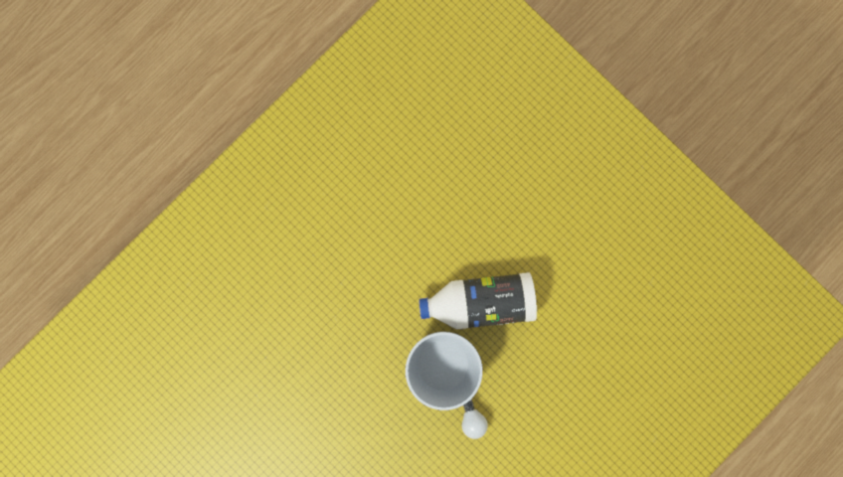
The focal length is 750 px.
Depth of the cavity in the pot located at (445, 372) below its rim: 3.3 inches
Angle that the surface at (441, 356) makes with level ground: 0°
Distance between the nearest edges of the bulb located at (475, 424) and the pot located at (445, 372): 0.5 inches
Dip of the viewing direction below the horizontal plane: 86°
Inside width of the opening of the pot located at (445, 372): 3.9 inches
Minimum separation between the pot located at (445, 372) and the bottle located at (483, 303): 0.3 inches
